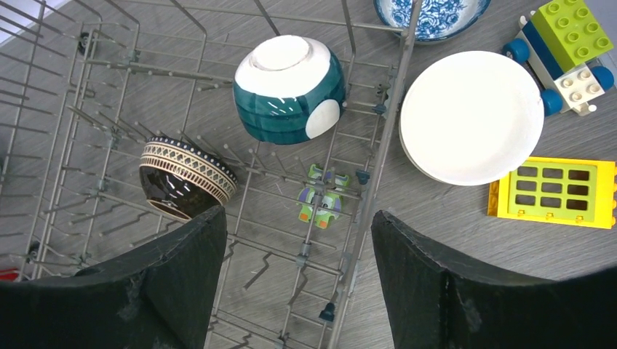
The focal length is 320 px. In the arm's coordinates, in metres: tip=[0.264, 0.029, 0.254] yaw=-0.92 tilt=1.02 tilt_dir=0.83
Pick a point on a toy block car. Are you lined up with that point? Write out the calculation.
Toy block car: at (564, 51)
Where the gripper would land if lowered straight down: (355, 216)
Gap right in the picture: about 0.199 m
Gap up in the picture: about 0.149 m
Picture right, in the arm's axes = (cos(yaw), sin(yaw)) = (cos(-0.92), sin(-0.92)) = (0.606, -0.796)
Picture up, in the arm's axes = (-sin(yaw), cos(yaw)) = (0.796, 0.606)
Move = gap right * picture right + gap up * picture up = 0.199 * (0.606, -0.796) + 0.149 * (0.796, 0.606) = (0.239, -0.068) m
Target = tip + move = (0.264, 0.029) + (0.239, -0.068) = (0.503, -0.039) m
Length of the move = sqrt(0.239^2 + (-0.068)^2) = 0.248 m
Lined up (within 0.02 m)? 0.248 >= 0.02, so no
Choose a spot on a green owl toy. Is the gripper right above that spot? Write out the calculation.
Green owl toy: at (326, 203)
Where the gripper would land if lowered straight down: (355, 216)
Gap right in the picture: about -0.033 m
Gap up in the picture: about 0.015 m
Picture right, in the arm's axes = (cos(yaw), sin(yaw)) = (cos(-0.92), sin(-0.92)) = (0.606, -0.796)
Picture up, in the arm's axes = (-sin(yaw), cos(yaw)) = (0.796, 0.606)
Move = gap right * picture right + gap up * picture up = -0.033 * (0.606, -0.796) + 0.015 * (0.796, 0.606) = (-0.008, 0.035) m
Target = tip + move = (0.264, 0.029) + (-0.008, 0.035) = (0.256, 0.064) m
Length of the move = sqrt((-0.008)^2 + 0.035^2) = 0.036 m
Lined up (within 0.02 m)? 0.036 >= 0.02, so no
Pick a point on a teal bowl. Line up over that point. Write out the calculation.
Teal bowl: at (289, 89)
Where the gripper would land if lowered straight down: (355, 216)
Gap right in the picture: about -0.038 m
Gap up in the picture: about 0.107 m
Picture right, in the arm's axes = (cos(yaw), sin(yaw)) = (cos(-0.92), sin(-0.92)) = (0.606, -0.796)
Picture up, in the arm's axes = (-sin(yaw), cos(yaw)) = (0.796, 0.606)
Move = gap right * picture right + gap up * picture up = -0.038 * (0.606, -0.796) + 0.107 * (0.796, 0.606) = (0.062, 0.095) m
Target = tip + move = (0.264, 0.029) + (0.062, 0.095) = (0.326, 0.124) m
Length of the move = sqrt(0.062^2 + 0.095^2) = 0.113 m
Lined up before moving (within 0.02 m)? 0.113 >= 0.02, so no
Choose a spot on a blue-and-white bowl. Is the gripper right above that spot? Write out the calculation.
Blue-and-white bowl: at (432, 15)
Where the gripper would land if lowered straight down: (355, 216)
Gap right in the picture: about 0.096 m
Gap up in the picture: about 0.232 m
Picture right, in the arm's axes = (cos(yaw), sin(yaw)) = (cos(-0.92), sin(-0.92)) = (0.606, -0.796)
Picture up, in the arm's axes = (-sin(yaw), cos(yaw)) = (0.796, 0.606)
Move = gap right * picture right + gap up * picture up = 0.096 * (0.606, -0.796) + 0.232 * (0.796, 0.606) = (0.243, 0.064) m
Target = tip + move = (0.264, 0.029) + (0.243, 0.064) = (0.507, 0.093) m
Length of the move = sqrt(0.243^2 + 0.064^2) = 0.251 m
Lined up (within 0.02 m)? 0.251 >= 0.02, so no
